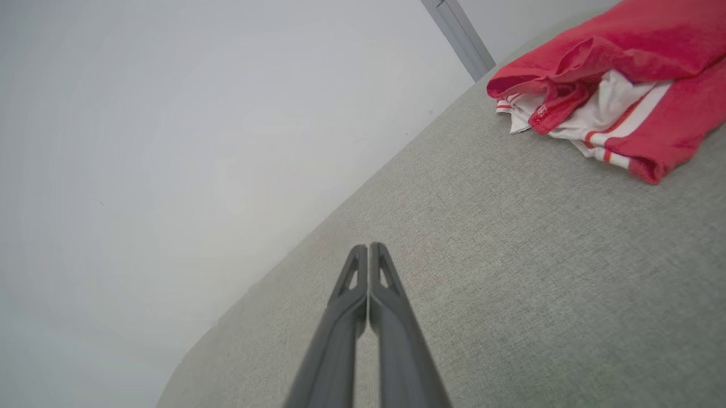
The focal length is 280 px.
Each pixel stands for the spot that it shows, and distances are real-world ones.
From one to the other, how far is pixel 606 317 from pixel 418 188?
0.651ft

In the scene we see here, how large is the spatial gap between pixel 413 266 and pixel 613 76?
0.623 ft

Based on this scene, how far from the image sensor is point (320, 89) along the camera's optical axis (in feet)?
1.699

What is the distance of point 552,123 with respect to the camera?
21.3 centimetres

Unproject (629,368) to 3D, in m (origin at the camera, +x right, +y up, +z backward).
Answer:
(0.118, -0.074, -0.118)

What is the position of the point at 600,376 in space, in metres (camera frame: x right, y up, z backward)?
(0.110, -0.080, -0.124)

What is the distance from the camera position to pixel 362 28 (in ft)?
1.642

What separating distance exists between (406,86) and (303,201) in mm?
306

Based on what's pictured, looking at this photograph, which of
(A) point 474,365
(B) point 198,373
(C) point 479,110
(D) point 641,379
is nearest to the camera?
(D) point 641,379

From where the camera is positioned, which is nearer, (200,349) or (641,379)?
(641,379)

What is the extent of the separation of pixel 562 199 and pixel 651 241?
55mm

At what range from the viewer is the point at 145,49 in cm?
43.9

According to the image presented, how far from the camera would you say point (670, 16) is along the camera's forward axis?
163 millimetres

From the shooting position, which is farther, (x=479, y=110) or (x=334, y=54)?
(x=334, y=54)

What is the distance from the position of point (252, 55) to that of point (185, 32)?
4.19 inches

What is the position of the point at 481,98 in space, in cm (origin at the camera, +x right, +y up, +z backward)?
(14.8, 12.9, -34.9)

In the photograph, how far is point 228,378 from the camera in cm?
35.2

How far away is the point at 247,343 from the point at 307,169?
319 mm

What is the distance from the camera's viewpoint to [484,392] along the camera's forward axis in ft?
0.500

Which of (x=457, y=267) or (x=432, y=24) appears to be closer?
(x=457, y=267)

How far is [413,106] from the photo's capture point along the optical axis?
562mm

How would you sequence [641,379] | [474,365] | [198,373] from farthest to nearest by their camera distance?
[198,373]
[474,365]
[641,379]

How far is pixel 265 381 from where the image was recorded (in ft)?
0.954
